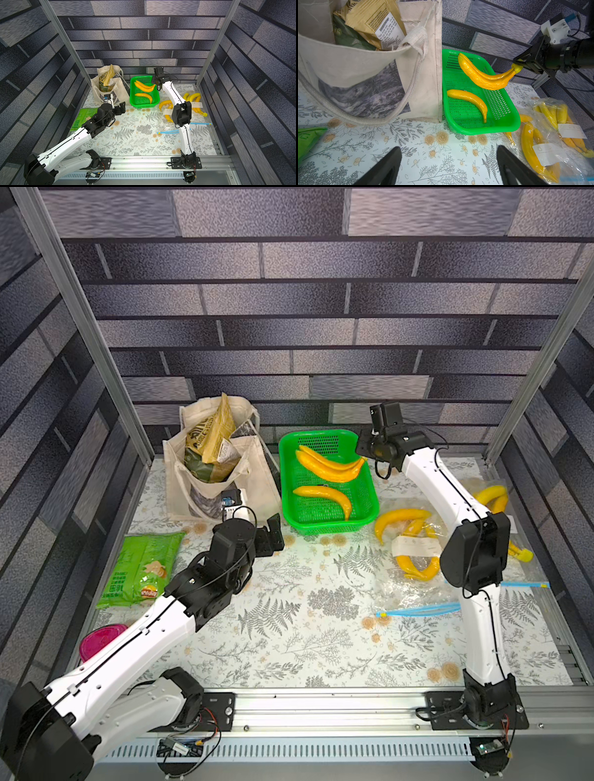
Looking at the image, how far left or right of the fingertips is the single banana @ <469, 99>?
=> 9.1 centimetres right.
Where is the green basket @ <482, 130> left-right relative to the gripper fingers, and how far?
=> 9.3 centimetres right.
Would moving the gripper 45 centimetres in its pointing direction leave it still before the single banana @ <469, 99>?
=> No.
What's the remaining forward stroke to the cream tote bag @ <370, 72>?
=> Approx. 5.9 centimetres.
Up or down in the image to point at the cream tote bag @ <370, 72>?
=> Up.
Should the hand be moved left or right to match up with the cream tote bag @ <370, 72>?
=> Left.
